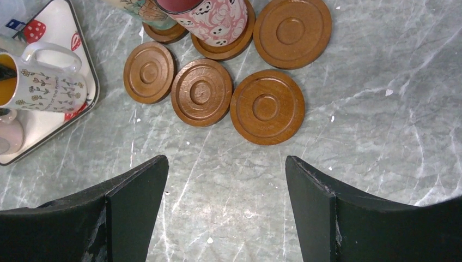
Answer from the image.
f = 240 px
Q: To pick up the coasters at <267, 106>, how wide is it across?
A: Looks like 10.8 centimeters.
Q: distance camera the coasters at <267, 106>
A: I'd estimate 34.7 centimeters.
